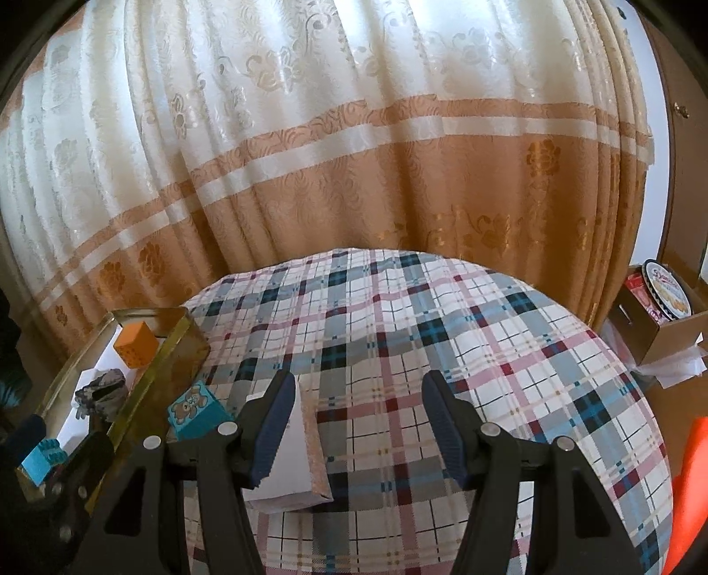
> Along the viewing direction, how far away is the point at (x=166, y=437) in mm?
171
> Quick one: depth of the point at (x=469, y=128) in mm?
353
> Estimate depth: the point at (x=340, y=538). Give it in mm.
102
> Quick one: depth of the point at (x=441, y=193) in mm?
358
